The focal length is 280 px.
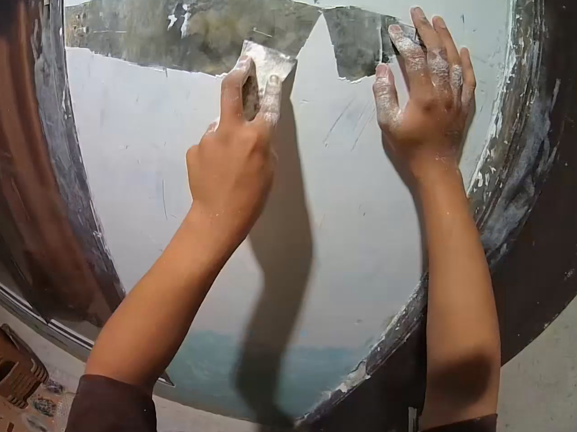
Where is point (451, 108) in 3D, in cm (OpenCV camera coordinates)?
(16.7, -10.2, 22.8)

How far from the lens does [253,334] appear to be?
0.568 metres

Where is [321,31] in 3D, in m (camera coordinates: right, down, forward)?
(0.041, -0.184, 0.235)

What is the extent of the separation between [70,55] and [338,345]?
0.726 metres

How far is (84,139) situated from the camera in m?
0.330

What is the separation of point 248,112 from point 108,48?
0.690 feet

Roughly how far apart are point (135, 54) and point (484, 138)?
0.438m

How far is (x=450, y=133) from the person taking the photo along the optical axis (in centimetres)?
24.3

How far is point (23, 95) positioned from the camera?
546 mm

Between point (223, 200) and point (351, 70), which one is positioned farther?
point (351, 70)

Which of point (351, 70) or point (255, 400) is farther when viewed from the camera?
point (255, 400)

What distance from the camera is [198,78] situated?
27.5 cm

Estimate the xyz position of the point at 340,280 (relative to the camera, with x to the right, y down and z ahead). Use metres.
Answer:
(0.085, 0.104, 0.436)

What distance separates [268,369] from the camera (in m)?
0.669

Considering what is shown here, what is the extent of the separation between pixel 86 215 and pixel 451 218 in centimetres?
58.0

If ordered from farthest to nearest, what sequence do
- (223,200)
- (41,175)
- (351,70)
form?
(41,175) > (351,70) > (223,200)

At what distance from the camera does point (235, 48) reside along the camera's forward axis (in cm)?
25.1

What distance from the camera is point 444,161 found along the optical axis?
0.250 metres

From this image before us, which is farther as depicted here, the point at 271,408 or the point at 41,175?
the point at 271,408

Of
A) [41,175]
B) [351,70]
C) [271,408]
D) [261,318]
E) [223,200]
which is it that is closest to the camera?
[223,200]

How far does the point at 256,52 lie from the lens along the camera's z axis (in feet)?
0.819

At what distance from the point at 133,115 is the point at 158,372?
322 millimetres

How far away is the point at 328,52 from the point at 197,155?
0.556 ft
